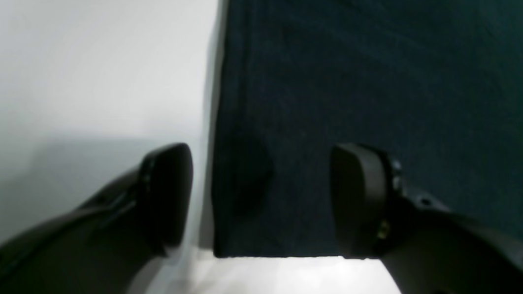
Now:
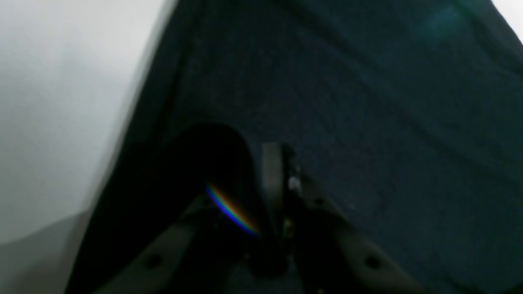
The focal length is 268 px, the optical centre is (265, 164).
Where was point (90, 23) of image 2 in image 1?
out of view
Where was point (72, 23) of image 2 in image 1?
out of view
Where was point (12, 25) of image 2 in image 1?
out of view
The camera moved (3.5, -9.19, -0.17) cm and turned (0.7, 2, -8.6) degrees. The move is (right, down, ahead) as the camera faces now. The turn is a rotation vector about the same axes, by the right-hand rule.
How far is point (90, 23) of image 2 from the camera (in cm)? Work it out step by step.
Same point in image 1: out of view, so can't triangulate
Depth ≈ 12.6 cm
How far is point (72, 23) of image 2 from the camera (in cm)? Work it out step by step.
Same point in image 1: out of view, so can't triangulate
Depth ≈ 12.2 cm
